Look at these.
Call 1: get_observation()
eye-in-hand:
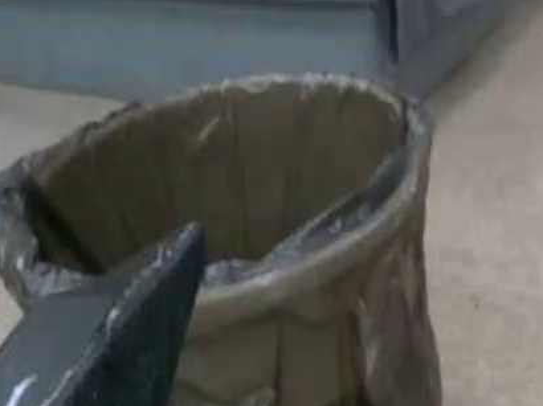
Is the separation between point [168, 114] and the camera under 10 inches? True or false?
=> false
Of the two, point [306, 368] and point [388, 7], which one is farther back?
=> point [388, 7]
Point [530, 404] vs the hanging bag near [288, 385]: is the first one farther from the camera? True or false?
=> true
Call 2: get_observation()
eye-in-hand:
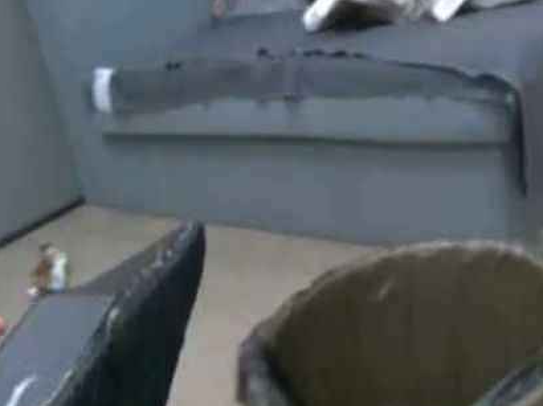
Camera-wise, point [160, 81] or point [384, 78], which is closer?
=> point [384, 78]
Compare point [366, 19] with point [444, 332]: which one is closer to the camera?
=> point [444, 332]
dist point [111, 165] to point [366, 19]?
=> 32.6 inches
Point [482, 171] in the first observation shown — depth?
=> 35.0 inches
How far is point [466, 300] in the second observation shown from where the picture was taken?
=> 21.8 inches
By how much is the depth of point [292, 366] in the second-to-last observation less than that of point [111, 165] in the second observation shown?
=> 60.9 inches
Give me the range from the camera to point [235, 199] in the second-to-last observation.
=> 20.5 inches
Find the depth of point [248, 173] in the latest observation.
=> 57.8 inches
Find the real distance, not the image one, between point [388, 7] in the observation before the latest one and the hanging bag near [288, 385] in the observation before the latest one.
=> 25.6 inches
